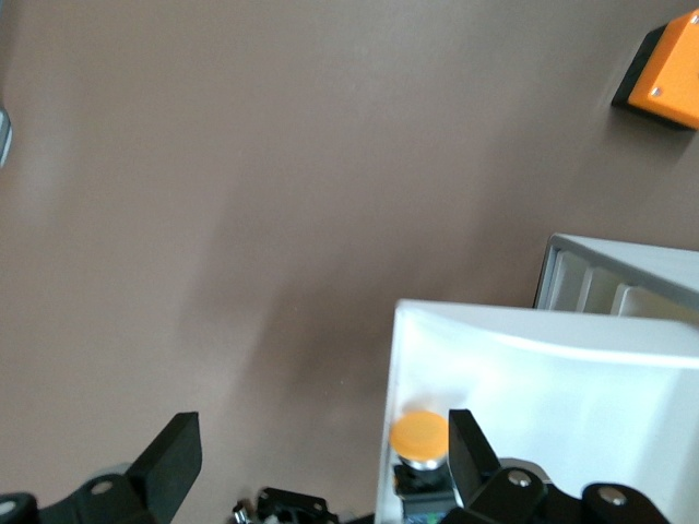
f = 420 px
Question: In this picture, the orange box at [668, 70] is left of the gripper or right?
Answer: right

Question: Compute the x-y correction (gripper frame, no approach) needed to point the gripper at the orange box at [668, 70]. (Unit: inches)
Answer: right: 11.0 in / up: 7.8 in

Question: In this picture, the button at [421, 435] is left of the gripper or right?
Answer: right

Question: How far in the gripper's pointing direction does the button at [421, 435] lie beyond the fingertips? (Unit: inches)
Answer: roughly 3.6 in

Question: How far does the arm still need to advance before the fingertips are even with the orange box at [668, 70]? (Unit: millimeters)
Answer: roughly 210 mm

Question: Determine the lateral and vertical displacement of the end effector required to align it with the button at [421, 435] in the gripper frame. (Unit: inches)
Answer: right: 2.1 in / down: 2.3 in

